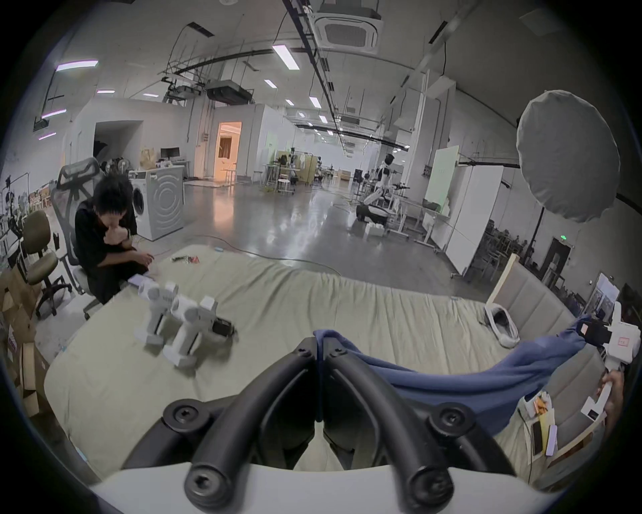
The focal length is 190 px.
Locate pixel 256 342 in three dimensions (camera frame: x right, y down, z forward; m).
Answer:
(-0.196, 0.259, 0.525)

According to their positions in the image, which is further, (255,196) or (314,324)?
(255,196)

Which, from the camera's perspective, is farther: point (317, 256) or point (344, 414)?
point (317, 256)

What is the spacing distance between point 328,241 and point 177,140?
672.0 cm

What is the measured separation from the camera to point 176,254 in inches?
32.76

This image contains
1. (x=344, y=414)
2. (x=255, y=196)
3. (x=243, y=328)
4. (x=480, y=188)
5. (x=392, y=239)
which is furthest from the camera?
(x=255, y=196)

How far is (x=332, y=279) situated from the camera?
91.9cm

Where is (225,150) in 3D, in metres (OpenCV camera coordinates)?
(-3.504, -3.961, 5.704)

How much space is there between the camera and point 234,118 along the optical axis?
16.730 ft

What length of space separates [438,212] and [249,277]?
3590 mm

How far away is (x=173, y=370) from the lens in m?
0.35

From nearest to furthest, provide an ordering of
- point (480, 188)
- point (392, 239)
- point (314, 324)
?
point (314, 324) < point (480, 188) < point (392, 239)

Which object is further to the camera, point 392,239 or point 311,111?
point 311,111

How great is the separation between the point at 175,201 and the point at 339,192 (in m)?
5.13

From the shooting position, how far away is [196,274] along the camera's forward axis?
0.74 meters

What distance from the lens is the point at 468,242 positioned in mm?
2329

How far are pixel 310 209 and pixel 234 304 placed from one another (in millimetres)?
3661

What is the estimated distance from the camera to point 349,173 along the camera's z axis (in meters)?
6.21

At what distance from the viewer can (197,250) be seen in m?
0.92

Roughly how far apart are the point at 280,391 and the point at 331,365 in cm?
2.8

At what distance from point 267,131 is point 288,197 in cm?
316.6

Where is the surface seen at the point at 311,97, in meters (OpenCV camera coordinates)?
(-0.335, -5.564, 5.031)

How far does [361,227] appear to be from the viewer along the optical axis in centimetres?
360.3
